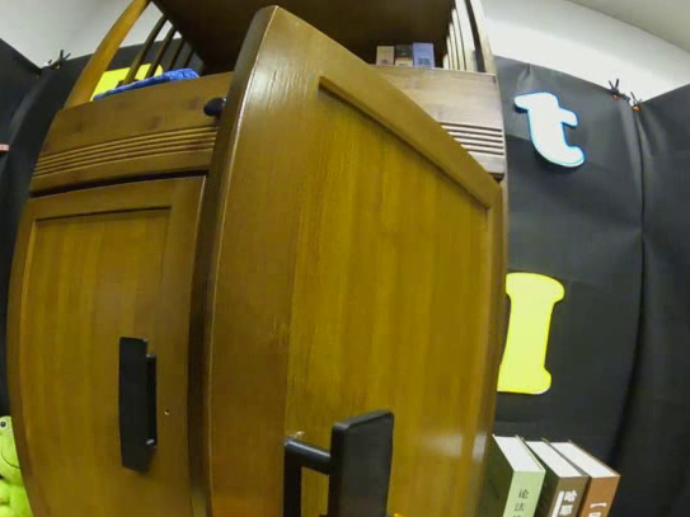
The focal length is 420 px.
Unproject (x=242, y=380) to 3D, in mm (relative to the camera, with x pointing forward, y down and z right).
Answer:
(119, 42, -33)

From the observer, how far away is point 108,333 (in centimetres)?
36.7

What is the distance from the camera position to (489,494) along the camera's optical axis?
0.444 metres

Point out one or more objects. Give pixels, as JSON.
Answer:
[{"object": "green frog toy", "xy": [8, 476]}]

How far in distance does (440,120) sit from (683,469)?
0.977 metres

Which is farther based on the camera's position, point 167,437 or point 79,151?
point 79,151

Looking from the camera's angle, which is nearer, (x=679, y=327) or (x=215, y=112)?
(x=215, y=112)

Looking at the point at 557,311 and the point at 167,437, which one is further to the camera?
the point at 557,311

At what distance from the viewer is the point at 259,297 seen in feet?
0.426

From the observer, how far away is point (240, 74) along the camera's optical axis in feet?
0.440

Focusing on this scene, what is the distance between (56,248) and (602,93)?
1.424 meters

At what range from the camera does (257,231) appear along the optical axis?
13.2cm

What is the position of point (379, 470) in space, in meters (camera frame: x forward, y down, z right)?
(0.111, 0.075, 0.011)

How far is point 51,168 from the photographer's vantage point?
414 millimetres

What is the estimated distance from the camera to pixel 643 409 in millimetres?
757

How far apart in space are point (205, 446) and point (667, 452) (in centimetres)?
106.3

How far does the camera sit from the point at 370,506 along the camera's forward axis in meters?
0.105

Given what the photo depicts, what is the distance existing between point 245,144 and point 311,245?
0.168ft
